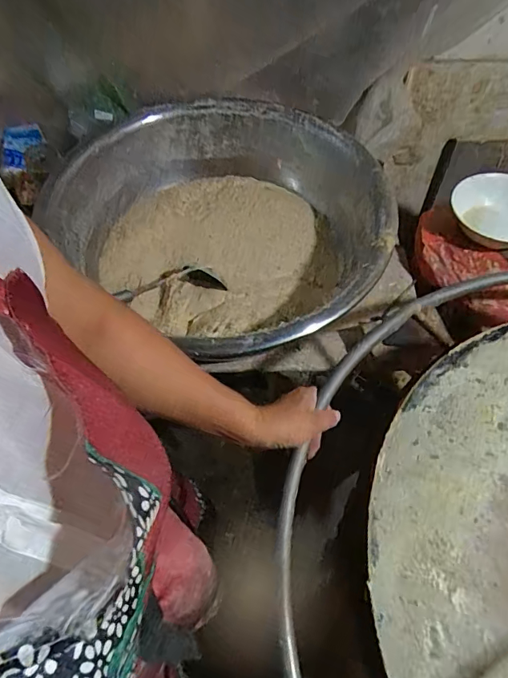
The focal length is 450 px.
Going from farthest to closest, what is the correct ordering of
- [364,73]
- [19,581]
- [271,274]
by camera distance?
[364,73], [271,274], [19,581]

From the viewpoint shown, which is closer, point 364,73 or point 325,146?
point 325,146

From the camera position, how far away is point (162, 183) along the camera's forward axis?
989 mm

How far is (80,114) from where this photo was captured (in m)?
0.981

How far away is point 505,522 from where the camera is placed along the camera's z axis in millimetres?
466

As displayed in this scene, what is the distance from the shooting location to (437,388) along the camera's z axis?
1.805ft

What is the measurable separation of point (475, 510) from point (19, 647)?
44.6cm

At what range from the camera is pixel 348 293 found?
67.6 cm

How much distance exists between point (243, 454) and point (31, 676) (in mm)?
1139

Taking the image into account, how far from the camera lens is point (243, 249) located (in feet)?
3.026

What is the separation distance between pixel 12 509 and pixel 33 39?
1.049 m

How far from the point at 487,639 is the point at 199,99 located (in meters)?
0.984

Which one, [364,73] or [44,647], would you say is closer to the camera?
[44,647]

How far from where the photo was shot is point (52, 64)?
94.4 cm

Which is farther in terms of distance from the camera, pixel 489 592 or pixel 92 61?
pixel 92 61

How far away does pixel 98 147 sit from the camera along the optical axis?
0.886 meters

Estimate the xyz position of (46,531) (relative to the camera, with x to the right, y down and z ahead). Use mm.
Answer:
(-101, 94, 220)

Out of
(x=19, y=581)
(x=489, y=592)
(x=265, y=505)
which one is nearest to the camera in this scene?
(x=19, y=581)

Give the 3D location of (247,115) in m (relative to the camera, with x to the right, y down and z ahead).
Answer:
(-0.013, -0.475, 0.956)

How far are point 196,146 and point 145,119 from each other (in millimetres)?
125

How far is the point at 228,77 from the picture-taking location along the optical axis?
105.5 cm

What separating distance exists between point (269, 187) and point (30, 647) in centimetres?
96.6

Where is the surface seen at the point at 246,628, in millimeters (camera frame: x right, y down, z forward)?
(-18, 694, 1078)
